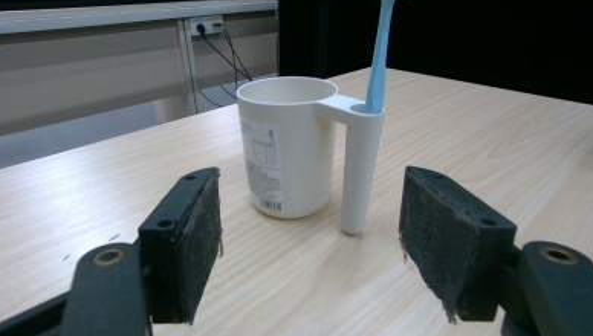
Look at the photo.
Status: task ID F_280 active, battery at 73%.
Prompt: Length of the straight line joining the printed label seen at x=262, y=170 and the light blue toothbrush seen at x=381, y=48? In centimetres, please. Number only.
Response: 11.4

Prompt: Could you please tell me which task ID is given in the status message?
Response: The task ID given is F_280.

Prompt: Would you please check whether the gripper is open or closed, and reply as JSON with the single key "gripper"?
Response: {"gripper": "open"}

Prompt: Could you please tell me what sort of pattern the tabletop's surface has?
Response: Pale wood grain

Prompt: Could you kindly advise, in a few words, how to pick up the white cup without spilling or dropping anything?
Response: Keep it upright and grip gently

